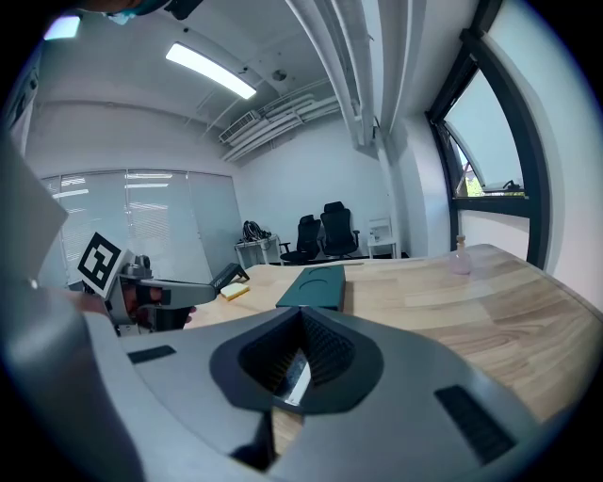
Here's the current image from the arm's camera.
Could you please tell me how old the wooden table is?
I'm sorry, but the table's age can't be told from this photo.
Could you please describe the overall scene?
This is a wide-angle view of a white-walled room, seen from behind a grey gripper over a wooden table. A few items rest on the table, including a dark green box-like object and a small clear bottle. Farther back there are office chairs, glass panels and overhead pipes, with a window on the right.
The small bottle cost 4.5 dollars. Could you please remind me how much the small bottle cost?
4.5 dollars.
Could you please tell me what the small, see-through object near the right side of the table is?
It appears to be a small clear bottle with a stopper.
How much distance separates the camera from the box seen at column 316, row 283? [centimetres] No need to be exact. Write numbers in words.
Forty centimetres.
